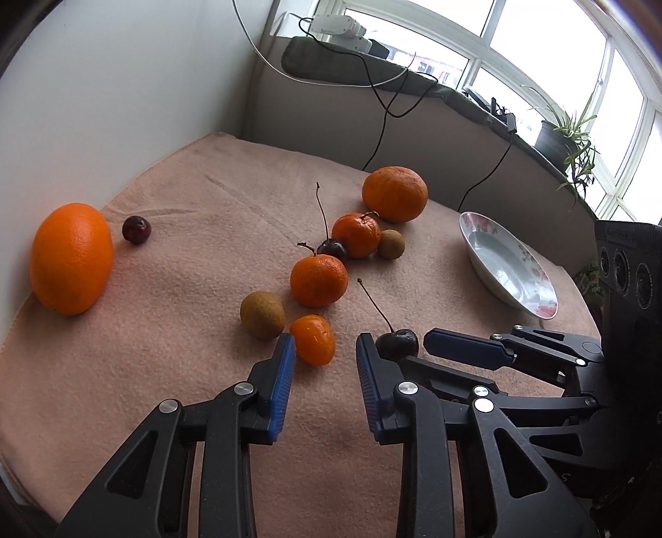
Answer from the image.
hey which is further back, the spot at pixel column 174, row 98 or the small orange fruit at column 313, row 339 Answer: The spot at pixel column 174, row 98.
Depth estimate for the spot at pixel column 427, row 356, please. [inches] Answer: 6in.
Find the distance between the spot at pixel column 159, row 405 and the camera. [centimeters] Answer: 6cm.
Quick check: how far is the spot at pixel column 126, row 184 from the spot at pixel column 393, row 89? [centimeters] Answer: 44cm.
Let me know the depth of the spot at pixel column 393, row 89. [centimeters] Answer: 36cm.
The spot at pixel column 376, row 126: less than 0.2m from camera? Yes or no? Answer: No.
